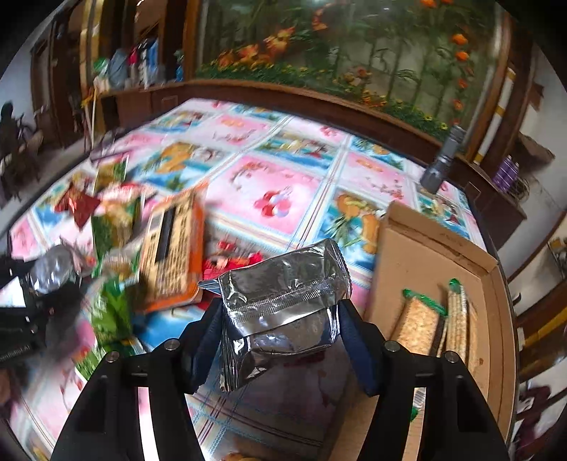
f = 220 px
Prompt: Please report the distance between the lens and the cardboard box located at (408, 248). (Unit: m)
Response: 0.230

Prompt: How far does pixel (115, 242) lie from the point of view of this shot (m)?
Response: 0.162

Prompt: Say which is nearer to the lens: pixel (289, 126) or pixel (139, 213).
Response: pixel (139, 213)

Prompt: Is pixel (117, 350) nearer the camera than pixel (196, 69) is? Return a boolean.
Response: True

